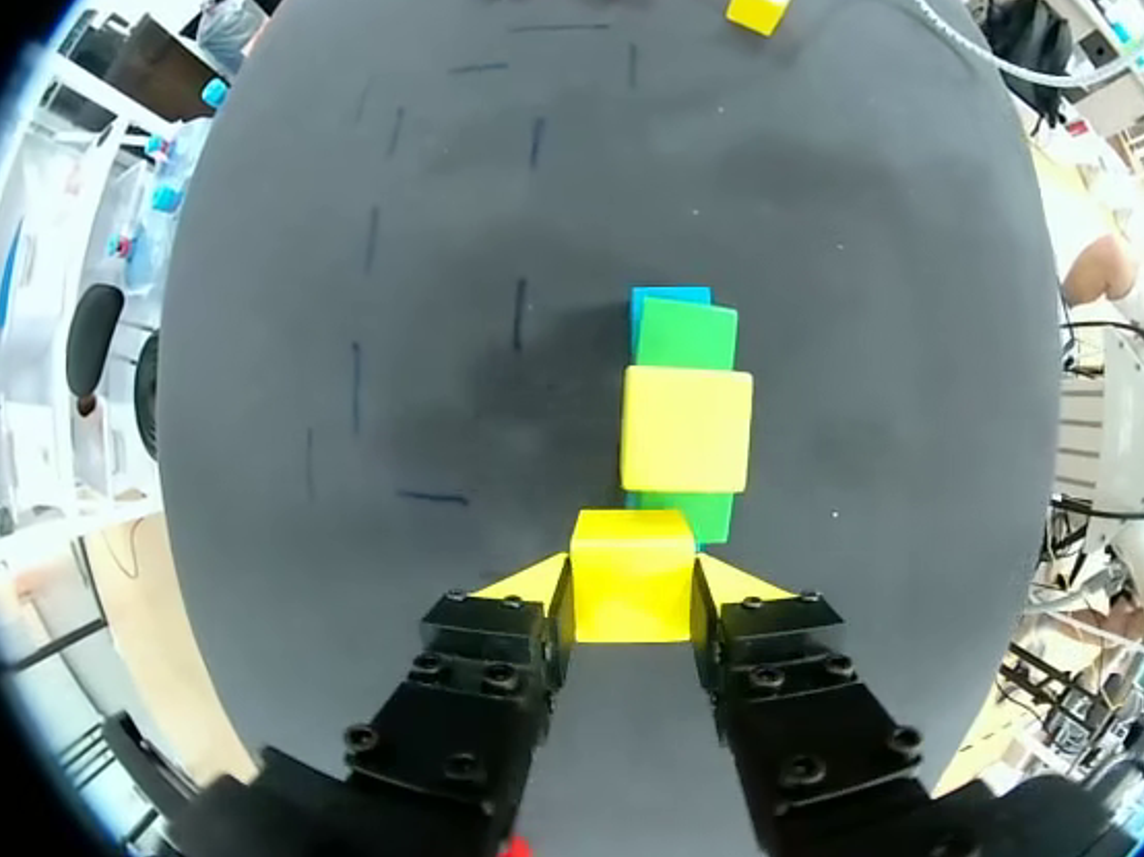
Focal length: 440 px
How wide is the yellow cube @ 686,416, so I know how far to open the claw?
~31 millimetres
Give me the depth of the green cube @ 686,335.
~133 millimetres
